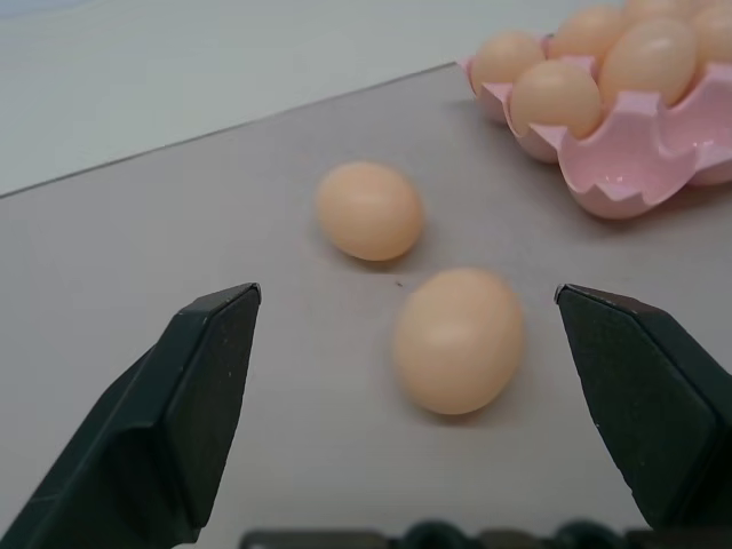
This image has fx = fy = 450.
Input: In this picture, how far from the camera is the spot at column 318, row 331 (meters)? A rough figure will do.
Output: 0.17
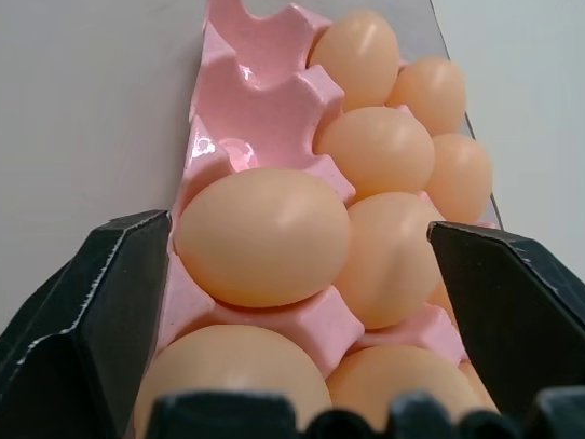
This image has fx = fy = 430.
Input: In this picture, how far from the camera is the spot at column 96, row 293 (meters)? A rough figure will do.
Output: 0.06
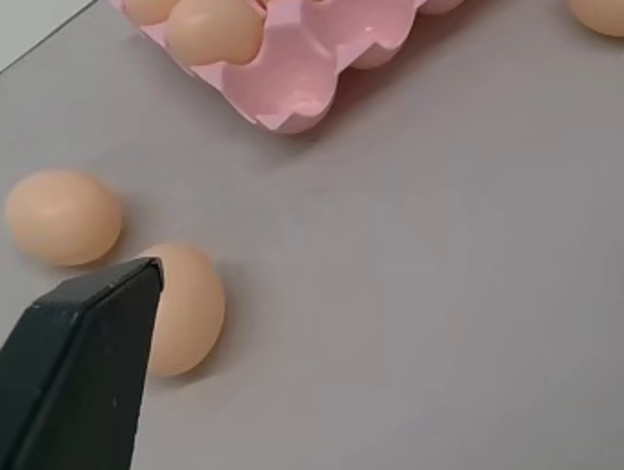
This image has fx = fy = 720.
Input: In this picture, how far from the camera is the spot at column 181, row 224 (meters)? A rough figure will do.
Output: 0.29
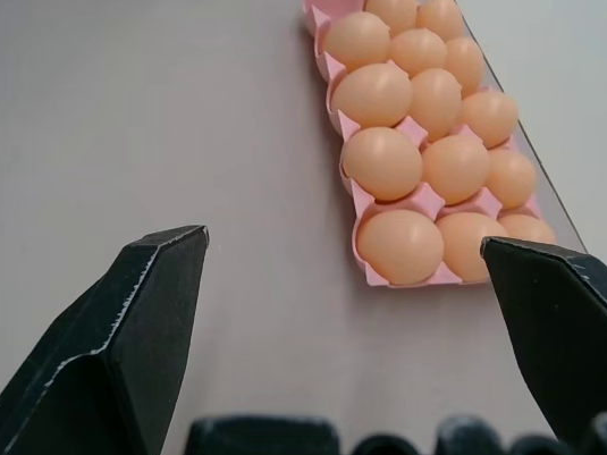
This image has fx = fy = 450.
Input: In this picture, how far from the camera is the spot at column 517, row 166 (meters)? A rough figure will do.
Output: 0.27
